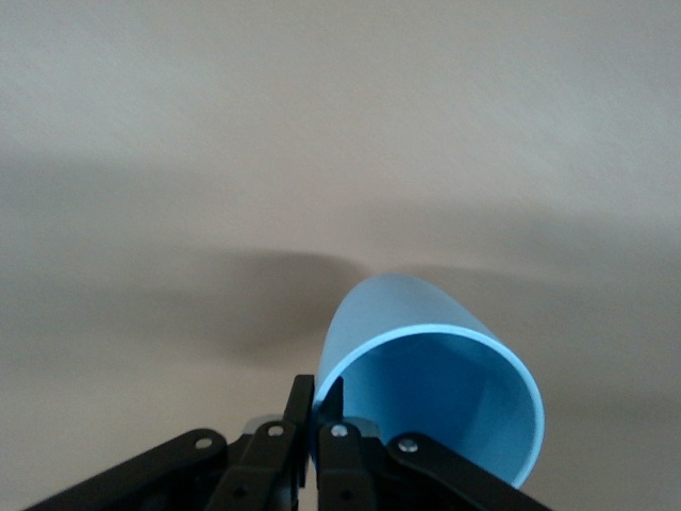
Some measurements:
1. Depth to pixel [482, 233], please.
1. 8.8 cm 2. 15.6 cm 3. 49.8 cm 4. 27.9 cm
4
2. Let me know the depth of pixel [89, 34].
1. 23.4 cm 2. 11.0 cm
1
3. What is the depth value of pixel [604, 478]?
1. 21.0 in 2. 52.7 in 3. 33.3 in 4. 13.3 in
4
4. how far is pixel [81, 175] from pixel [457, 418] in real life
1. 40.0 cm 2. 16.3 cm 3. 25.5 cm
3
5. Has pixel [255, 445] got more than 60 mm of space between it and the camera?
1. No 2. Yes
2
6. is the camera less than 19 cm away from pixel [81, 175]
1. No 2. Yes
1
